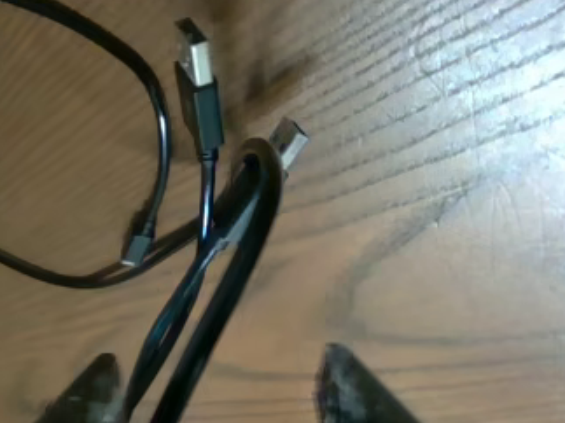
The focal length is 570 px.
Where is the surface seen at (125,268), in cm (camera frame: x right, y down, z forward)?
(-7.5, 2.7, 26.3)

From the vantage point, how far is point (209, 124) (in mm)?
166

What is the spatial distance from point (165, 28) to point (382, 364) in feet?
0.558

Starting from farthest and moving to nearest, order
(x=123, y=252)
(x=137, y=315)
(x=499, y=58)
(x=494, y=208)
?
(x=137, y=315), (x=123, y=252), (x=494, y=208), (x=499, y=58)

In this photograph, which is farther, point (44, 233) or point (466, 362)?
point (44, 233)

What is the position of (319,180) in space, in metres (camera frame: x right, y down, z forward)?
(0.012, -0.011, 0.199)

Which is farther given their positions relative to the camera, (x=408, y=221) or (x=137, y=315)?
(x=137, y=315)

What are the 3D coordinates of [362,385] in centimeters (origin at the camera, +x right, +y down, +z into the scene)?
(1.1, 2.4, 8.1)

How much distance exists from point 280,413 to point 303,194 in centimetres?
15.7

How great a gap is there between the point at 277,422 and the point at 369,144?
195 millimetres

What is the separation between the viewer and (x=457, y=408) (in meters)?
0.264

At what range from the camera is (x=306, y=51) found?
0.169 m

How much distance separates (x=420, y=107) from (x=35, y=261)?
0.683 feet

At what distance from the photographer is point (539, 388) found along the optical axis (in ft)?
0.789

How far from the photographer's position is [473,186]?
0.609ft

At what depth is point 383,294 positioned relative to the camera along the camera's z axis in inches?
8.98

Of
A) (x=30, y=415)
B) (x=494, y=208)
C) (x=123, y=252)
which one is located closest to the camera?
(x=494, y=208)

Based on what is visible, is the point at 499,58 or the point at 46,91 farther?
the point at 46,91

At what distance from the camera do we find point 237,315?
26.4cm

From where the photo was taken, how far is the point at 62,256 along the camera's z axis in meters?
0.272

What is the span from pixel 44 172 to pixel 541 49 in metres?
0.189

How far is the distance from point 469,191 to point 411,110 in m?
0.034

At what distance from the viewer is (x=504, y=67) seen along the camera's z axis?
0.521 ft
